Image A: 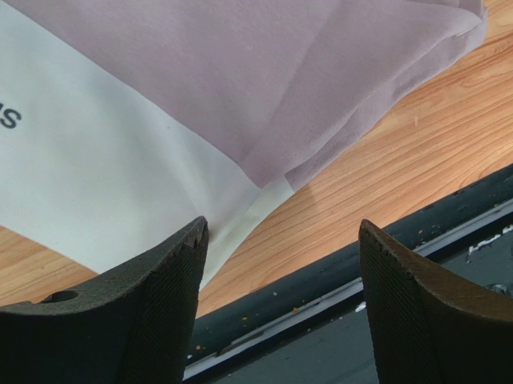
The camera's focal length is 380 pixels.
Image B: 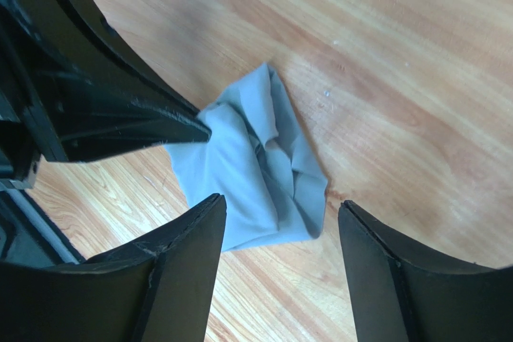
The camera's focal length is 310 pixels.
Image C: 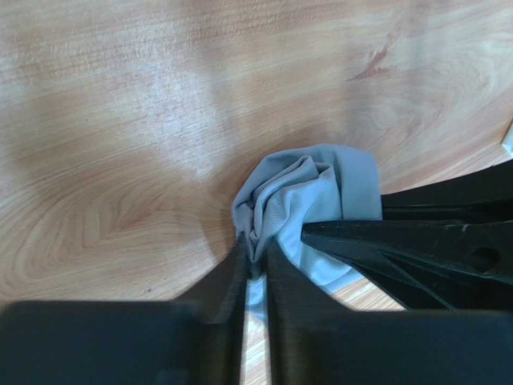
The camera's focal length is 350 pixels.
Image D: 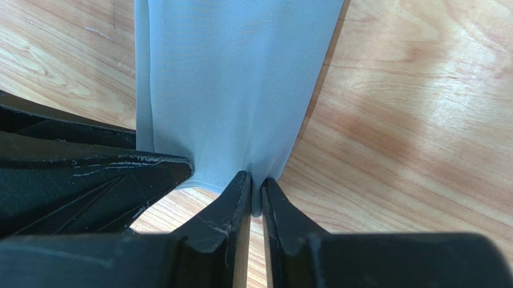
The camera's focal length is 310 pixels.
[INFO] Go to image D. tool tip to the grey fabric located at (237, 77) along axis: 3 centimeters.
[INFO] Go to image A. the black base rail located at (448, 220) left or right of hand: Right.
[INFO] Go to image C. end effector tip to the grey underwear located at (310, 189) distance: 3 centimeters.
